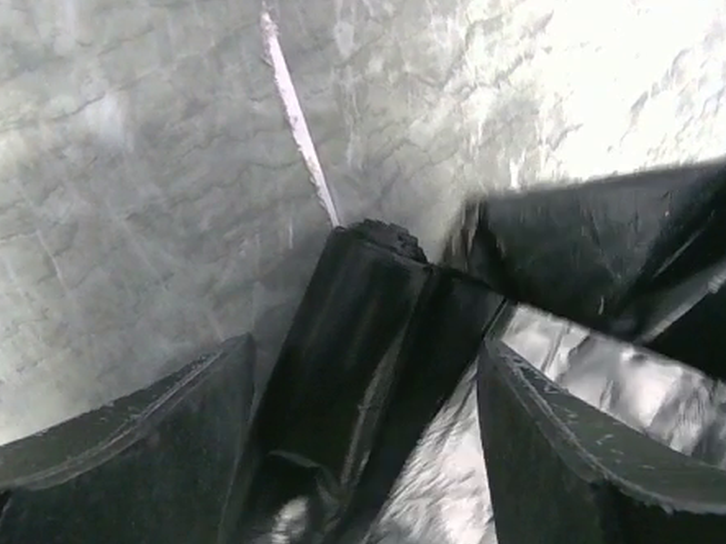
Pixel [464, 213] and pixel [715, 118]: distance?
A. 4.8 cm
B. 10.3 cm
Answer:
B
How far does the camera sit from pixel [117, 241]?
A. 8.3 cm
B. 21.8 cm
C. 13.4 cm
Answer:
C
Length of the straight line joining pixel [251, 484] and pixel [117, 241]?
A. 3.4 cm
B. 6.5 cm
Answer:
B
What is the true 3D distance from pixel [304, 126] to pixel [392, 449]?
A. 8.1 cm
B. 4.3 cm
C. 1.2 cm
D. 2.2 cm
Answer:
A
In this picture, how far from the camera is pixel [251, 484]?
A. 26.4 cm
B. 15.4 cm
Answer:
B
